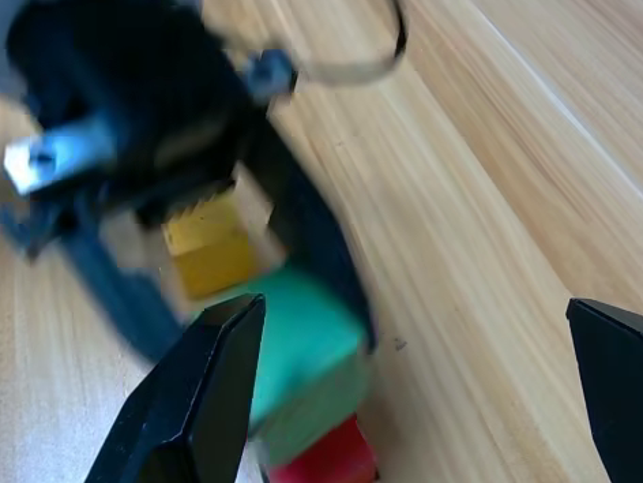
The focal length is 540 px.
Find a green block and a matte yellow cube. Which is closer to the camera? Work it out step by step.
Green block: at (314, 363), depth ≈ 16.2 cm
Matte yellow cube: at (210, 249), depth ≈ 27.7 cm
Compare the depths: 16.2 < 27.7
Closer: green block
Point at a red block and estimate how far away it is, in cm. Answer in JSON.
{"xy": [338, 467], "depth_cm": 21.2}
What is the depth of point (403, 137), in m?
0.368
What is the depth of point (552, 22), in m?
0.443
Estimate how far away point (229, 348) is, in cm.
10.2
